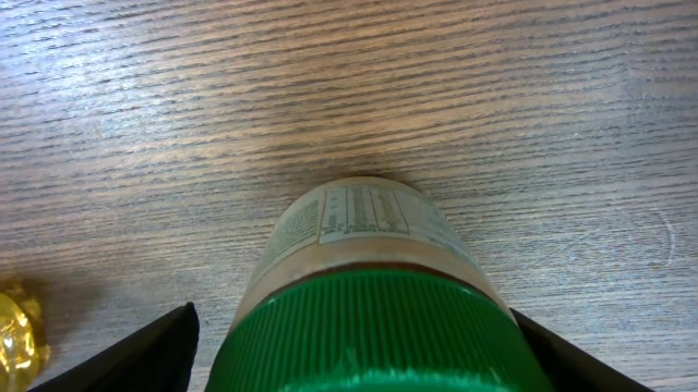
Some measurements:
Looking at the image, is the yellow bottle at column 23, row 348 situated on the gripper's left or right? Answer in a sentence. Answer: Measured against the claw, the yellow bottle at column 23, row 348 lies left.
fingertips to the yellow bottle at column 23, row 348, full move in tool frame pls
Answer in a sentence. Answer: In the end effector's own frame, reaching the yellow bottle at column 23, row 348 takes a move of 5.0 inches to the left, 1.6 inches down and 1.1 inches forward.
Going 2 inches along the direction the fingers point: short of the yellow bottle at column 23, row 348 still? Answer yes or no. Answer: No.
